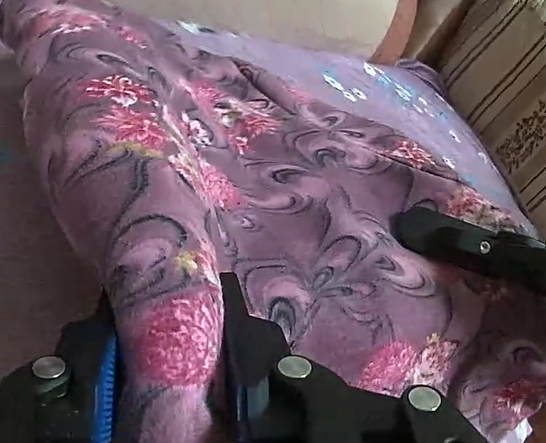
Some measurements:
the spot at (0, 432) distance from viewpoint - 0.057 meters.
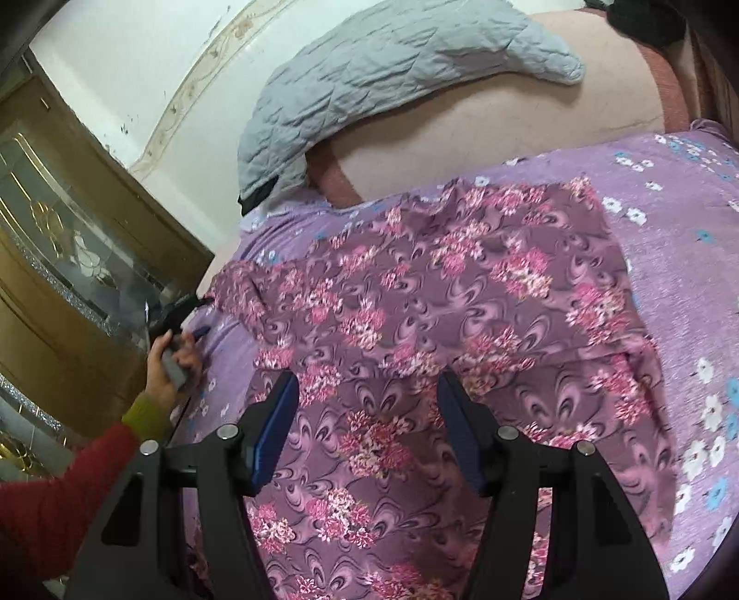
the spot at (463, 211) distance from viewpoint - 0.299 meters.
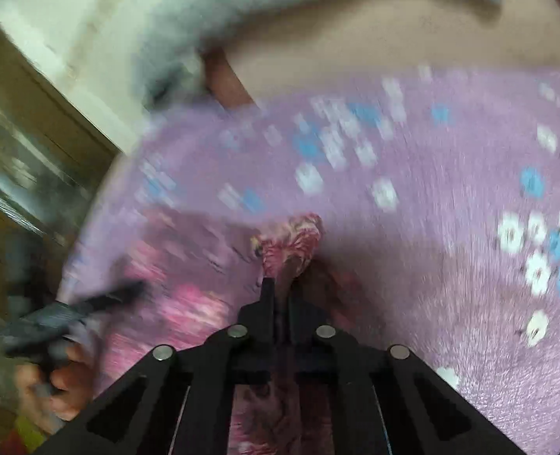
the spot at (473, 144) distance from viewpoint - 0.150 meters.
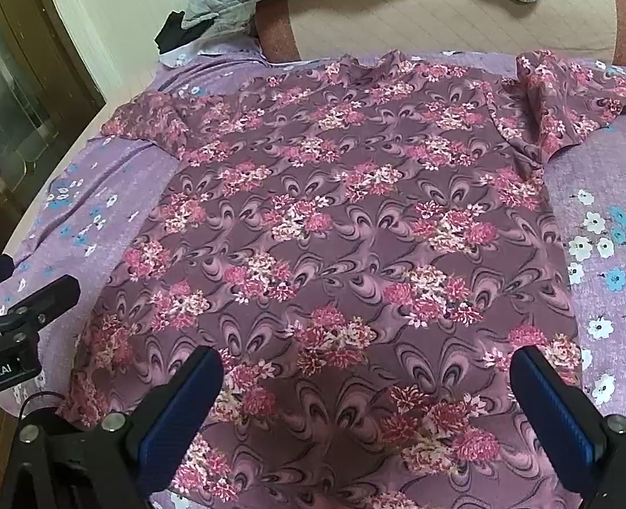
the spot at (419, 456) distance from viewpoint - 0.190 meters.
